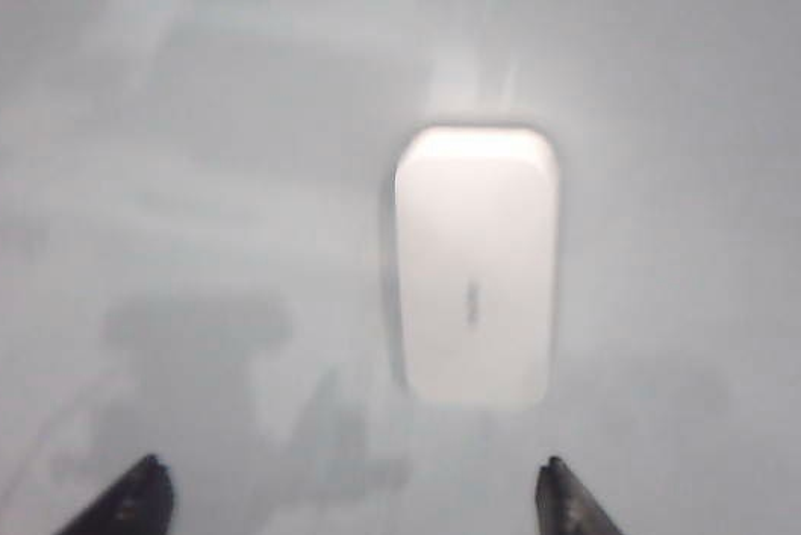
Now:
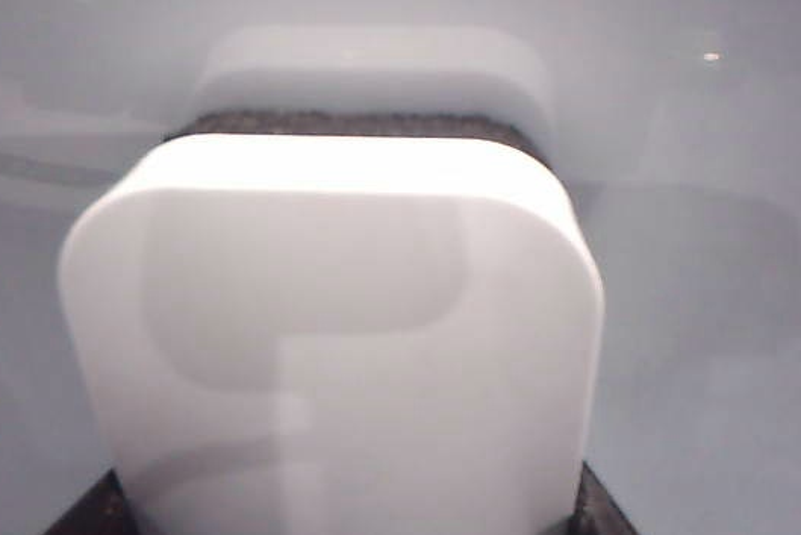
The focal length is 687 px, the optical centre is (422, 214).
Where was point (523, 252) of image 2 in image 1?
[505, 169]
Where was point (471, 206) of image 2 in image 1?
[490, 155]
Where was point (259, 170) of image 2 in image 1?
[432, 146]
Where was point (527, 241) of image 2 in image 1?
[506, 166]
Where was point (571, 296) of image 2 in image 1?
[519, 183]
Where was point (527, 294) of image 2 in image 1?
[506, 182]
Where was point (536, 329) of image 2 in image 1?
[509, 194]
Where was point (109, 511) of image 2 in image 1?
on the gripper
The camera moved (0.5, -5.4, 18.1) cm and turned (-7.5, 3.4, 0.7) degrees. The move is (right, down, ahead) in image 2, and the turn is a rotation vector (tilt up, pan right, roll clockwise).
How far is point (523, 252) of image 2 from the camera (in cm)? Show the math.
Match in image 1: (505, 169)
Lens distortion: small
Without the rotation = (505, 169) rotated by (7.5, -3.4, -0.7) degrees = (464, 77)
Shift in y = 77 - 252 = -175 px
Pixels from centre = 77 - 214 = -137 px
Depth = (focal length · move down - pixels from centre · move ahead) / shift = (687 · (-5.4) - (-137) · 18.1) / (-175) = (-3709.8 - (-2479.7)) / (-175) = -1230.1 / (-175) = 7.0 cm
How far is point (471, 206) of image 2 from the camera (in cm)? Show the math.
Match in image 1: (490, 155)
Lens distortion: small
Without the rotation = (490, 155) rotated by (7.5, -3.4, -0.7) degrees = (449, 63)
Shift in y = 63 - 206 = -143 px
Pixels from centre = 63 - 214 = -151 px
Depth = (focal length · move down - pixels from centre · move ahead) / shift = (687 · (-5.4) - (-151) · 18.1) / (-143) = (-3709.8 - (-2733.1)) / (-143) = -976.7 / (-143) = 6.8 cm
